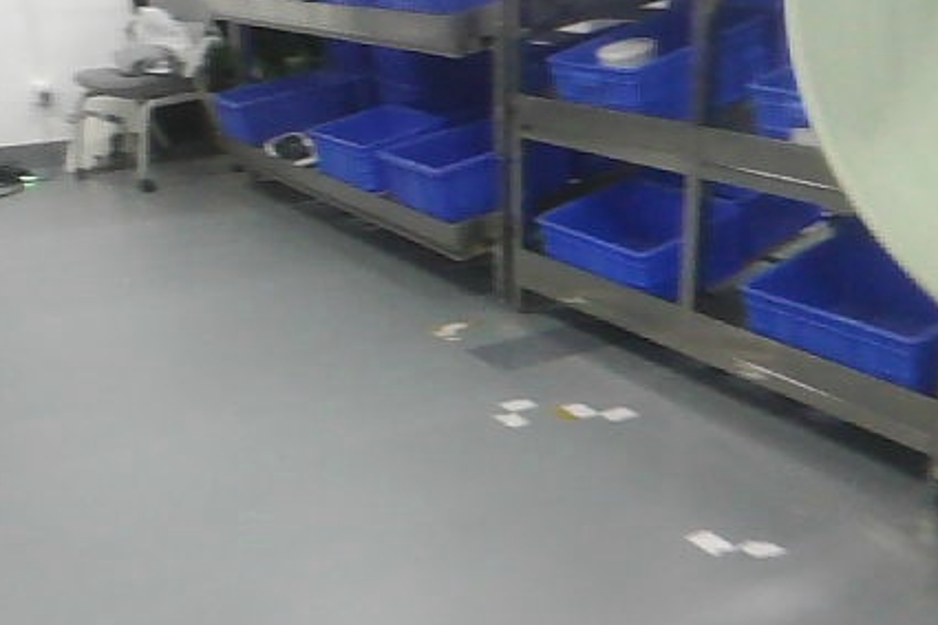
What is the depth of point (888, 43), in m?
0.25
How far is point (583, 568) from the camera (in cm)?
179.4
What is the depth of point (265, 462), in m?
2.15
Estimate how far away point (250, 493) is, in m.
2.05
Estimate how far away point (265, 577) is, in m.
1.76
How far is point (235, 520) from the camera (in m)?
1.94
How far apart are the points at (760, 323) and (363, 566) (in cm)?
89.3
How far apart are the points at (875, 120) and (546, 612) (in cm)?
149.5
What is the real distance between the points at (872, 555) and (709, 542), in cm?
26.8
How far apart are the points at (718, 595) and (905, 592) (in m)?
0.28
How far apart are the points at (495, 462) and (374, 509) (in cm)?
34.3
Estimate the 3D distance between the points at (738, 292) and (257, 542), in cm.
108.7
